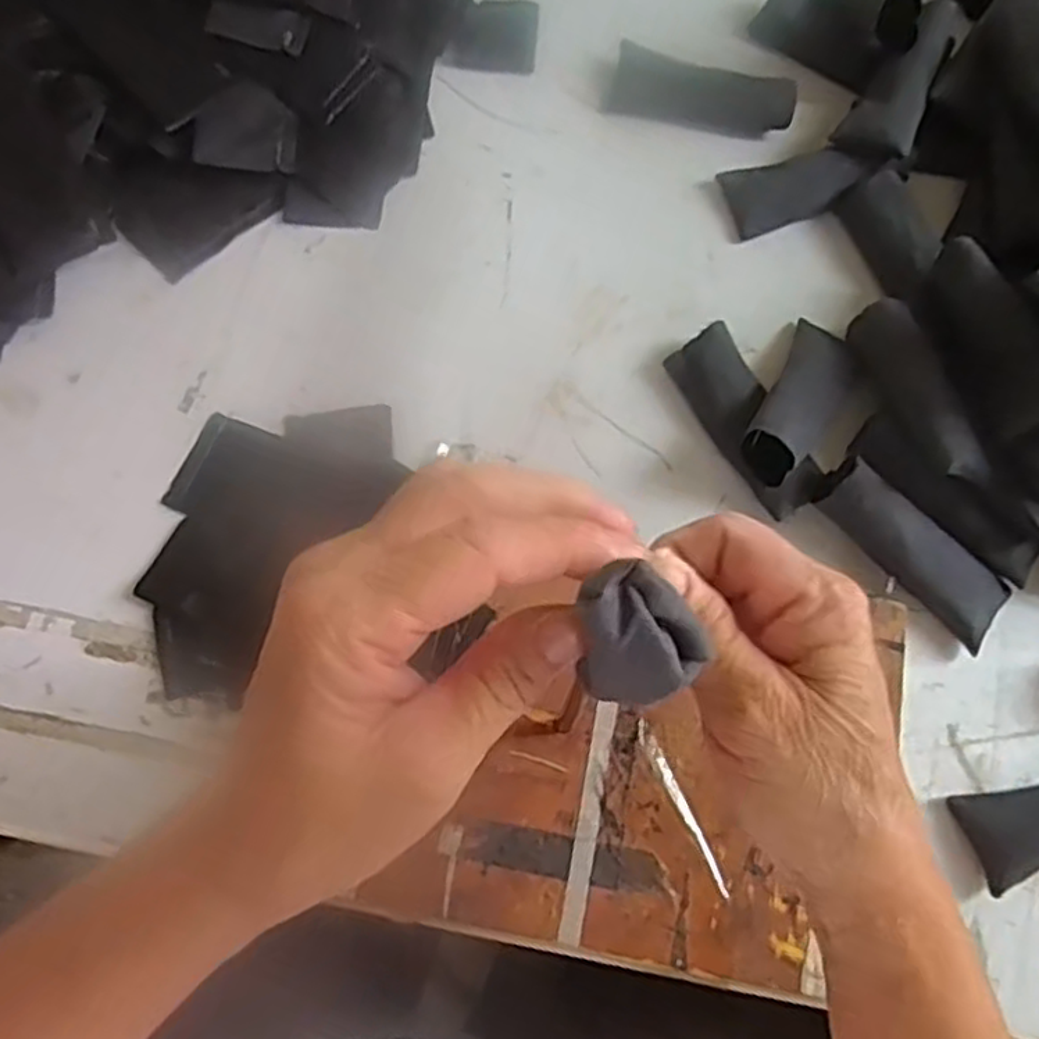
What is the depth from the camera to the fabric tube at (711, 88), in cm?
50.9
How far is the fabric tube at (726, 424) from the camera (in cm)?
43.7
